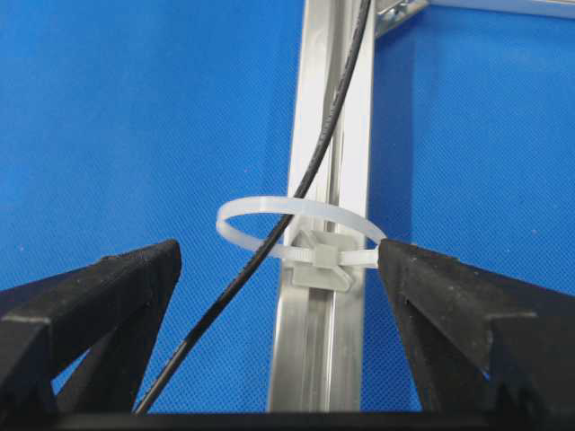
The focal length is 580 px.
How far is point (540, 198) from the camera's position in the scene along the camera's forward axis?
0.244 meters

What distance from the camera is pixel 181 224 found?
0.772 feet

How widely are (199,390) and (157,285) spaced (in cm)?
8.4

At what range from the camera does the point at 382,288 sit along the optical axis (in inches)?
8.92

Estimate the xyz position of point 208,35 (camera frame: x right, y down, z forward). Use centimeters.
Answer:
(-3.5, -8.8, 27.3)

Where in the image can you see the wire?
(207, 323)

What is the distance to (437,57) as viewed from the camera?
0.271 metres

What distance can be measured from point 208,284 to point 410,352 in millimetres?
106

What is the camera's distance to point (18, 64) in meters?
0.264

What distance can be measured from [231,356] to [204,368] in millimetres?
11

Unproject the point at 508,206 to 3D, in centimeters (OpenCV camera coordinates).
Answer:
(9.3, -0.7, 24.3)

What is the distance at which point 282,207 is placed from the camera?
0.491ft

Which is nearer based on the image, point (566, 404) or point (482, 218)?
point (566, 404)

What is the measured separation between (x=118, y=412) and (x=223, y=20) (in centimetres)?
20.8

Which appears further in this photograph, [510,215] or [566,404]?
[510,215]

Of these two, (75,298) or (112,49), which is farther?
(112,49)

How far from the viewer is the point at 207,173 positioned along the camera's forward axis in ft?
0.802

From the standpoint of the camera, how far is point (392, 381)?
0.213 meters
